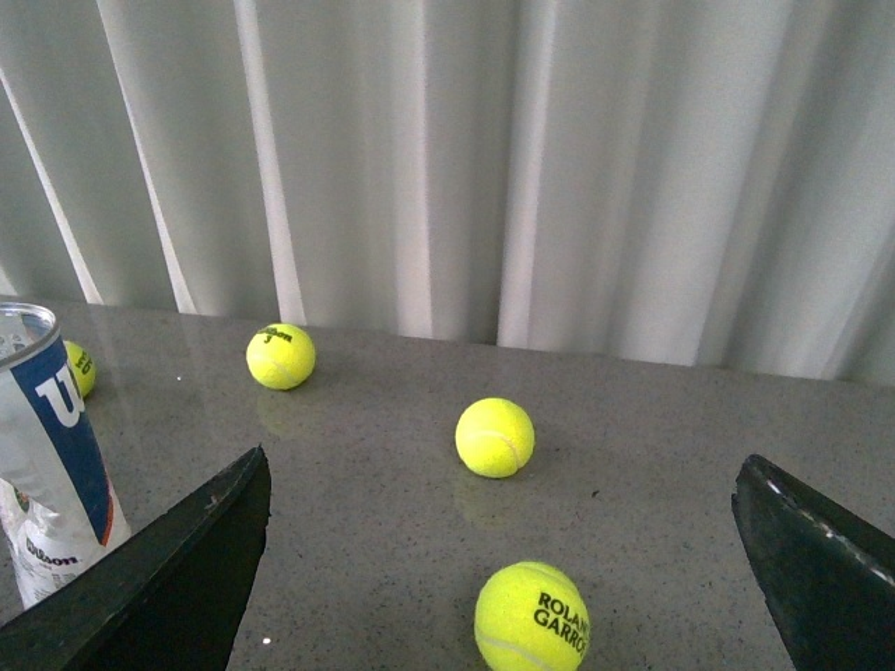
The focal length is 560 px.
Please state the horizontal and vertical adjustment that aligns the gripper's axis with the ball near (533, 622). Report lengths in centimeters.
4.0 right, then 22.4 down
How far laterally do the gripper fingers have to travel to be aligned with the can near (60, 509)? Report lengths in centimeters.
20.4 left
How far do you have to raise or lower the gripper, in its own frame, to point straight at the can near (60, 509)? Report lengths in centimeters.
14.3 down
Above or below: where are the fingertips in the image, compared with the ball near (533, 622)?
above
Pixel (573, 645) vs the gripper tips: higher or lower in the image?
lower
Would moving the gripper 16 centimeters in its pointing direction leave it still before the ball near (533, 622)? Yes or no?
no
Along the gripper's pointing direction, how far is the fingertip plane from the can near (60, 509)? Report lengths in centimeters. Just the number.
12.3
